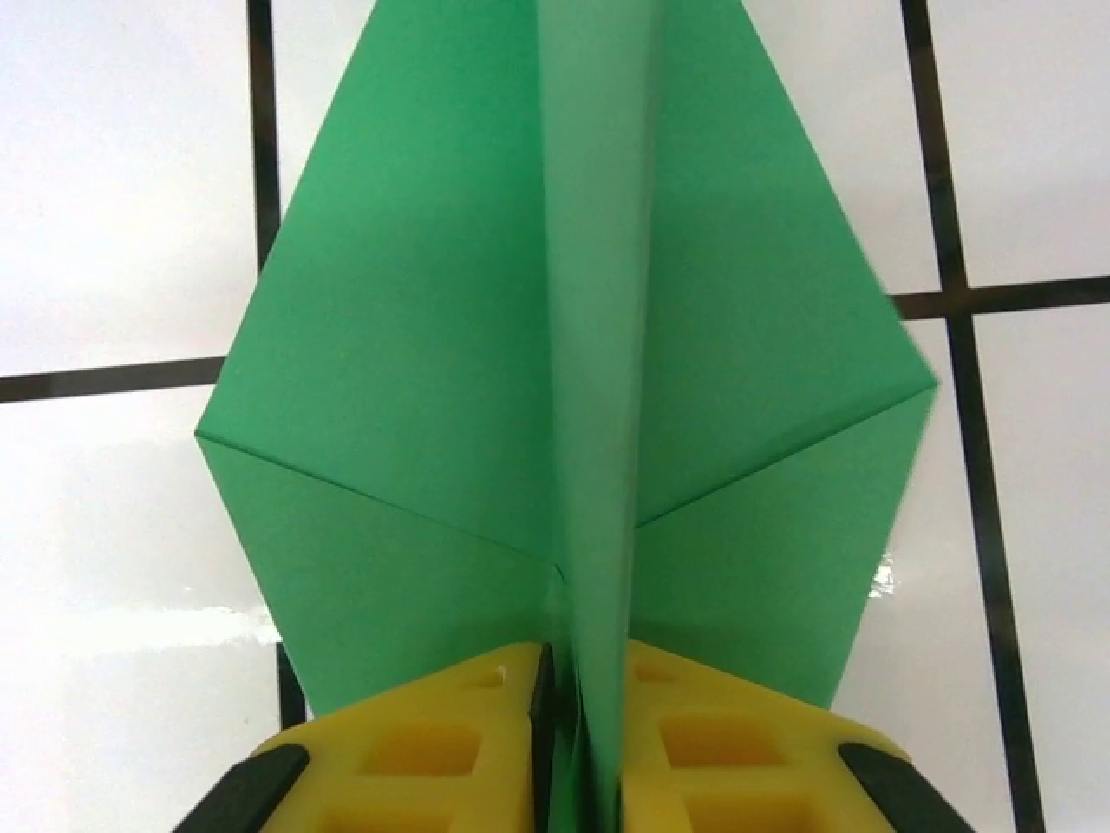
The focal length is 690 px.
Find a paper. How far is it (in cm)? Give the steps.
Position in the image: (703, 420)
Opposite edges: (270, 259), (892, 515)
Span in pixels = √((892 − 270)² + (515 − 259)²) = 673 px
Actual span ≈ 9.5 cm
Distance = focal length × actual span ÷ span in pixels = 690 × 9.5 ÷ 673 = 9.7 cm
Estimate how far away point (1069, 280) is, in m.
0.099
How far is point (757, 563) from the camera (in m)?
0.093
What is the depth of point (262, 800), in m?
0.056
